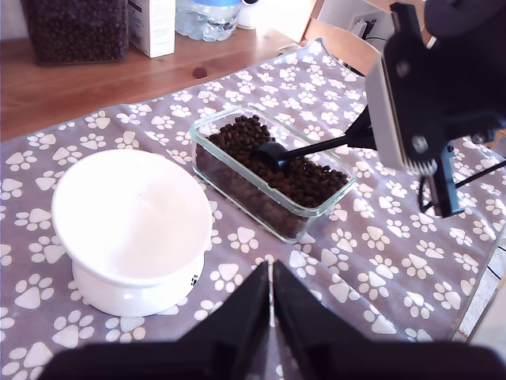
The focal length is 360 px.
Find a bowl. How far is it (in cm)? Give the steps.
Pixel: (132, 217)
Edges: (106, 150), (167, 308)
Apparent span = √((167 − 106)² + (308 − 150)²) = 169 px
Physical span ≈ 15.1 cm
Depth = focal length × physical span ÷ apparent span = 360 × 15.1 ÷ 169 = 32.2 cm
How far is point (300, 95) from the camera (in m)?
0.649
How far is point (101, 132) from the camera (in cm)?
47.3
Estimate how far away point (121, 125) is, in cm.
48.0
